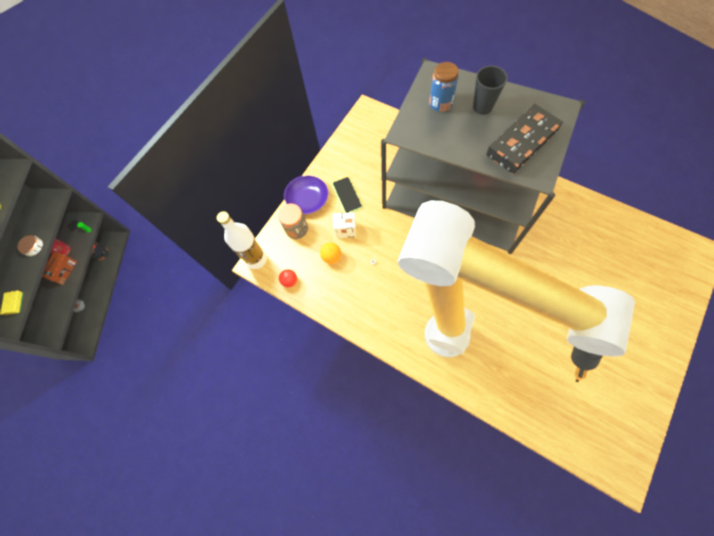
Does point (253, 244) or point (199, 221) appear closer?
point (253, 244)

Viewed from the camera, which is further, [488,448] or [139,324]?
[139,324]

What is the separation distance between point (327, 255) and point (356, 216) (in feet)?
0.67

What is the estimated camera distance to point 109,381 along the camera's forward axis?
1.94 metres

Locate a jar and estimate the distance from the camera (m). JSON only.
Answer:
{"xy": [444, 87], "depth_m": 1.010}

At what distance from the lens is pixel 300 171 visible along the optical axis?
2.11 m

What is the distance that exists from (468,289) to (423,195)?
1.226 ft

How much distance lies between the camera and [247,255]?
1.25 m

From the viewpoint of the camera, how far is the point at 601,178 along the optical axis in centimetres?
215.3

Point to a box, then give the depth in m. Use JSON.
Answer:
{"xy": [344, 225], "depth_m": 1.306}

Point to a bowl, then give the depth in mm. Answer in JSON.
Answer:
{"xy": [307, 193], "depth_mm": 1446}

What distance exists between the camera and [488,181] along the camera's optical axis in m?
1.21

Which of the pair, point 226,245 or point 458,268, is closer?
point 458,268

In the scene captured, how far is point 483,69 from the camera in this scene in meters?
1.01

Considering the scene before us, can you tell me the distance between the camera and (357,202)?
4.638 feet

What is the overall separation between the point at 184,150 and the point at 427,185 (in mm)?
822

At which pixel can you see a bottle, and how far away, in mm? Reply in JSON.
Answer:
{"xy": [243, 242], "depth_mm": 1181}

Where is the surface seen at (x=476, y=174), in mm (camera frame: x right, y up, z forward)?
(367, 287, 1220)

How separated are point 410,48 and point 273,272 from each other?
200.7 centimetres

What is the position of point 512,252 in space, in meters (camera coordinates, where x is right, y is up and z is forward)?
(0.509, 0.051, 1.297)

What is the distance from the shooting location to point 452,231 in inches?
25.59
